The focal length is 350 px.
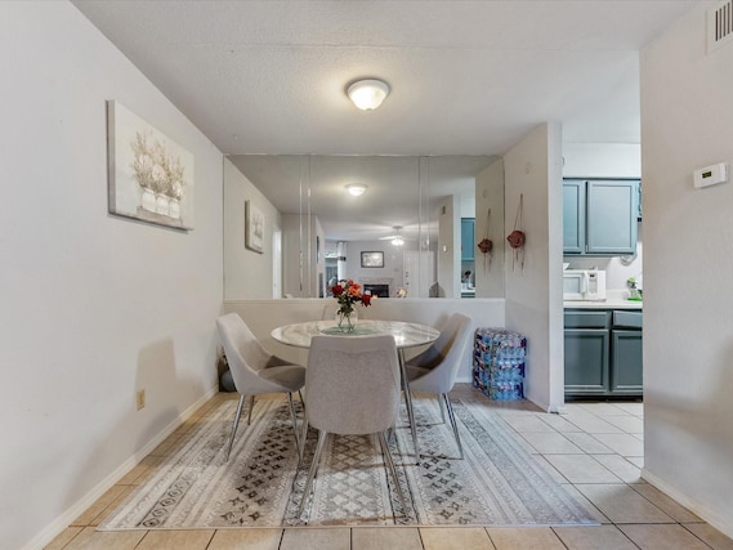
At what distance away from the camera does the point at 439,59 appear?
2063 mm

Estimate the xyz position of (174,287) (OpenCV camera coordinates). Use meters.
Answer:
(-1.40, 0.09, 2.50)

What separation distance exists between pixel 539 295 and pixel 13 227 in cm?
336

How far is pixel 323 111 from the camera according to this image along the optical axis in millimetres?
2659

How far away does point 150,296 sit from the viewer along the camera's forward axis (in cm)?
217

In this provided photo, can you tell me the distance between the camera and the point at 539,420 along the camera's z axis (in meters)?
2.78

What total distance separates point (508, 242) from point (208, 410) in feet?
10.4

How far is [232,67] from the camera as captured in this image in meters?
2.08

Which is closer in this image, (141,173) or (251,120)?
(141,173)

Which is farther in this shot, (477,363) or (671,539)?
(477,363)

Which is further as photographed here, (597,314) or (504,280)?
(504,280)

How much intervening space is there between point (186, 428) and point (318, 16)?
2.72 m

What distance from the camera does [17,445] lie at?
128cm

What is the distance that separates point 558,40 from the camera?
6.36 ft

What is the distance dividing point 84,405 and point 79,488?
0.39 meters

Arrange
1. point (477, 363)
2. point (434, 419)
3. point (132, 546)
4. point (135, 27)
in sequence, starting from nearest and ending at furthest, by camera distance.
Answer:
point (132, 546) → point (135, 27) → point (434, 419) → point (477, 363)

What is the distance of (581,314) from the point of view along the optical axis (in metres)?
3.14

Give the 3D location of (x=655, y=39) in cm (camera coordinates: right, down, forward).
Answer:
(152, -125, 193)

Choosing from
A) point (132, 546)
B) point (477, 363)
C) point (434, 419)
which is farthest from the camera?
point (477, 363)

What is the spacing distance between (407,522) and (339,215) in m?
3.41

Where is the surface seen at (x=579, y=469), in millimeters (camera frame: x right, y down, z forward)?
(1226, 1126, 2094)

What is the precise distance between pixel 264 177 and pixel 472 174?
2275 mm

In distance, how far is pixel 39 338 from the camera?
4.53ft
